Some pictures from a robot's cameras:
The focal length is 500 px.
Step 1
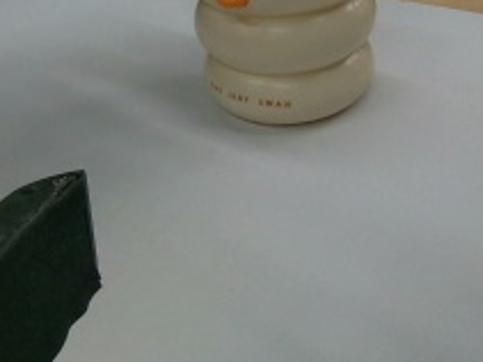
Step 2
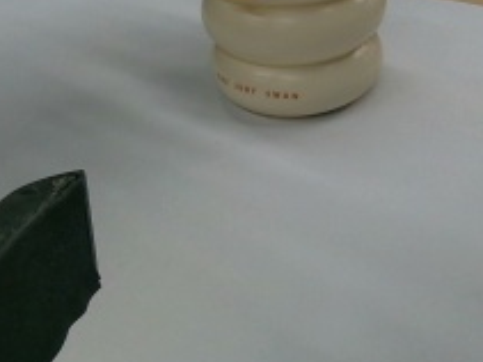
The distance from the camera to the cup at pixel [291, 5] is 0.236 metres.
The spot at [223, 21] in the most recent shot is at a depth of 0.257 metres.
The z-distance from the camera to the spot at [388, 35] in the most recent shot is 0.348 metres.
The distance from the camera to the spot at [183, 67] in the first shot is 0.357 metres.
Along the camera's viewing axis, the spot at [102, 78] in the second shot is 0.344 metres out.
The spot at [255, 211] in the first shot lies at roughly 0.235 metres from the camera.
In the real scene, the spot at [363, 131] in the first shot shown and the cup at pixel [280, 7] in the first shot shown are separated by 0.083 metres, point to point.
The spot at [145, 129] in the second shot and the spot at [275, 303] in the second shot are 0.143 metres apart.
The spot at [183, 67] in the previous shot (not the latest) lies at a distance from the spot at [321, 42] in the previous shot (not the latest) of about 0.136 metres.
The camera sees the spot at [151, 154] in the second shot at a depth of 0.271 metres.
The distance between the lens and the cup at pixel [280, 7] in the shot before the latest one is 0.235 metres.
